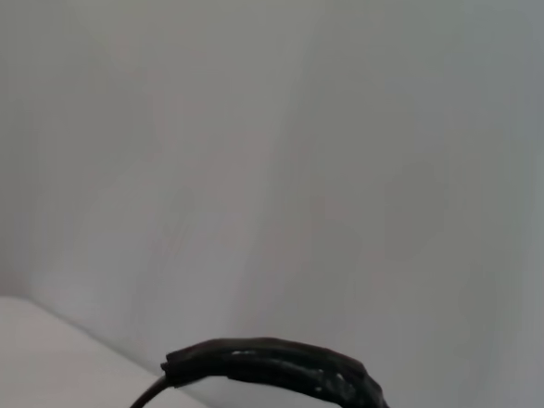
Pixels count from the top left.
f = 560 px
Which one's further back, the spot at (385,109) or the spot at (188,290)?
The spot at (188,290) is the farther one.
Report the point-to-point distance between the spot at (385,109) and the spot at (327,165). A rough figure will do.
I get 3 inches.
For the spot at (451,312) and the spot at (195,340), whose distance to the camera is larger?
The spot at (195,340) sits farther back.
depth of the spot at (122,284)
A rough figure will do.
It's about 29 inches away.
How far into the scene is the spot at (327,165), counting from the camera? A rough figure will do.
That's 22 inches.
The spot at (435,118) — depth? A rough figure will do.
The camera is 20 inches from the spot at (435,118).
